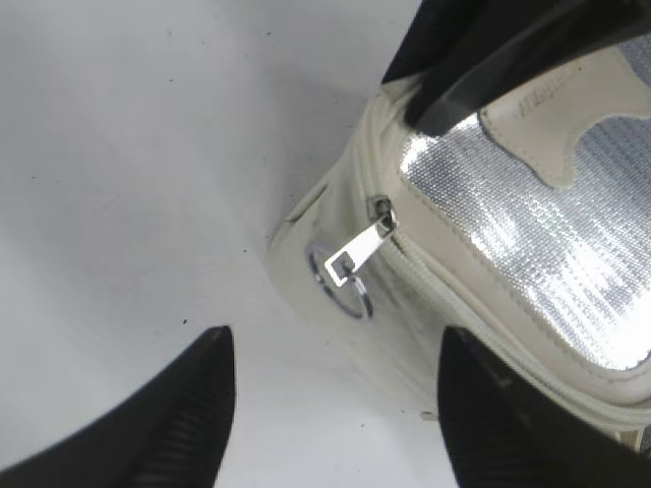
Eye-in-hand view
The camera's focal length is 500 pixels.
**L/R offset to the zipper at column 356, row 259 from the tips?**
0.6 centimeters to the right

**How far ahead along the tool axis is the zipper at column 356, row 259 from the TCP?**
4.0 centimeters

